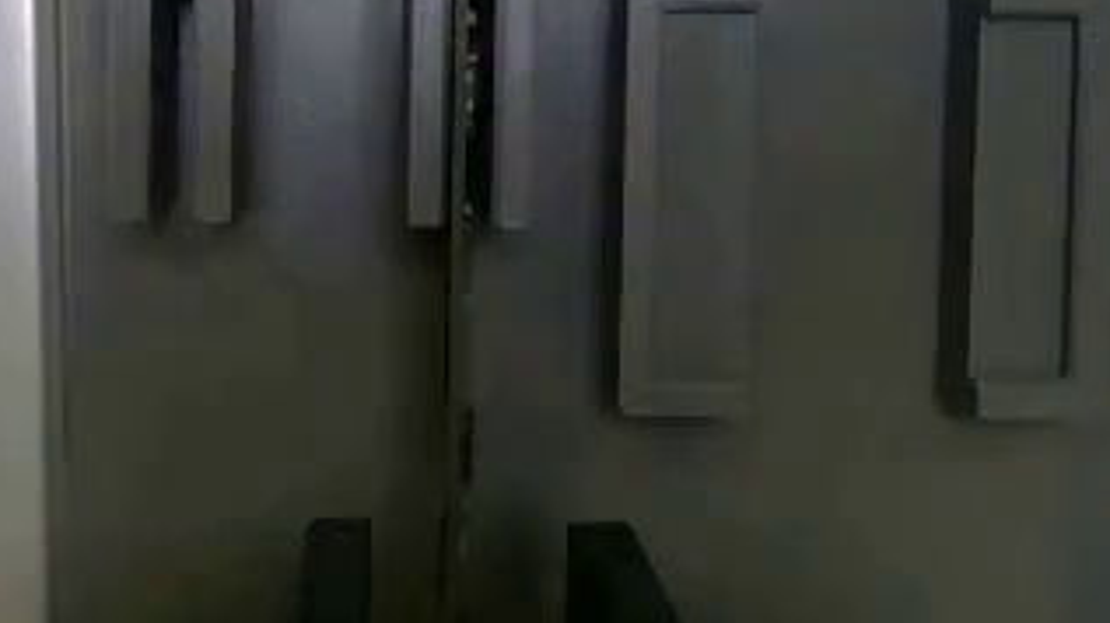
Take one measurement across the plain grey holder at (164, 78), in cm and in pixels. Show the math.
Actual size: about 1.5 cm
Opposite edges: (111, 77), (237, 80)
Size in the image = sqrt((237 - 111)^2 + (80 - 77)^2) = 126 px
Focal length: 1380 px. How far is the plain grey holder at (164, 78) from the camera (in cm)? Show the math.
Depth = focal length * actual size / size in the image = 1380 * 1.5 / 126 = 16.4 cm
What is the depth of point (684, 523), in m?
0.190
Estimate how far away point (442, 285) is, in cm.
18.7
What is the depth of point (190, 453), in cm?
19.0
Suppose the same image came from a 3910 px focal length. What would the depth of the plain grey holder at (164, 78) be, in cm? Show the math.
Depth = focal length * actual size / size in the image = 3910 * 1.5 / 126 = 46.5 cm
